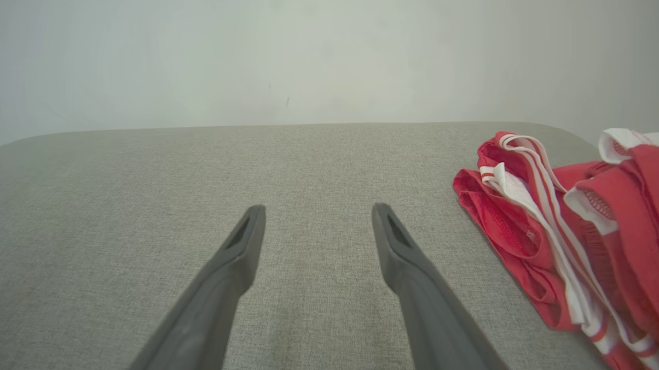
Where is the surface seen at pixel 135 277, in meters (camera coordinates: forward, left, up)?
(0.188, 0.142, -0.068)

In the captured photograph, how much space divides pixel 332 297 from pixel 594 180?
16.5 centimetres

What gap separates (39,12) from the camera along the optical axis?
537mm

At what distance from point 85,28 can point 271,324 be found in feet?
2.424

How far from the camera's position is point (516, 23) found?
1.659ft

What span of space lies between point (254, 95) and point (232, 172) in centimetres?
35.5

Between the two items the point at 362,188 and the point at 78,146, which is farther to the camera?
the point at 78,146

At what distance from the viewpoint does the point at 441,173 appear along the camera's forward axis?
11.21 inches

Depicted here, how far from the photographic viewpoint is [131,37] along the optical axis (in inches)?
21.97

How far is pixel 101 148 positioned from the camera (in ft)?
1.210

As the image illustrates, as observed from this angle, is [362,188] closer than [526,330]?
No

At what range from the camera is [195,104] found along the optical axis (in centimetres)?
61.6

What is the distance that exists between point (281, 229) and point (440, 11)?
1.691ft

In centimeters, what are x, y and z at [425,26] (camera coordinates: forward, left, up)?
(52.0, -18.0, 29.7)

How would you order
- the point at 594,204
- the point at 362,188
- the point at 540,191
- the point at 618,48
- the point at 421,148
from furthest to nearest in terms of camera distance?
the point at 618,48, the point at 421,148, the point at 362,188, the point at 540,191, the point at 594,204

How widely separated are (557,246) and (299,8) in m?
0.549

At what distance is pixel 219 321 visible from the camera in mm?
65

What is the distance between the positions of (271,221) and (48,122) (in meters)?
0.798

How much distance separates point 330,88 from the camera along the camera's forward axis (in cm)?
58.6

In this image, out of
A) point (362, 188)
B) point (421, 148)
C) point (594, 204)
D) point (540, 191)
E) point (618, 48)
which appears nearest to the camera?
point (594, 204)

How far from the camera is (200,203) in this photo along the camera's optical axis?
0.829 ft

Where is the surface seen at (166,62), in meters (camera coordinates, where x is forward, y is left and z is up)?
(0.578, 0.346, 0.260)

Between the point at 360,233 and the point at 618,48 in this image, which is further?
the point at 618,48
